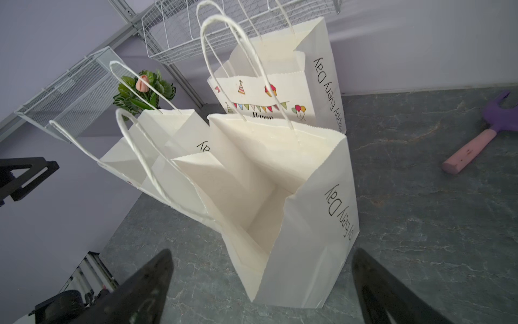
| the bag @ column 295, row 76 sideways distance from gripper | 5 centimeters to the right |
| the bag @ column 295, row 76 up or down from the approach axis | up |
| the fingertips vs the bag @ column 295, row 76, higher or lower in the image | lower |
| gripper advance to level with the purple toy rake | 24 centimeters |
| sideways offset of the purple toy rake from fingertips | 38 centimeters to the right |
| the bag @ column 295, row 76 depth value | 24 centimeters |
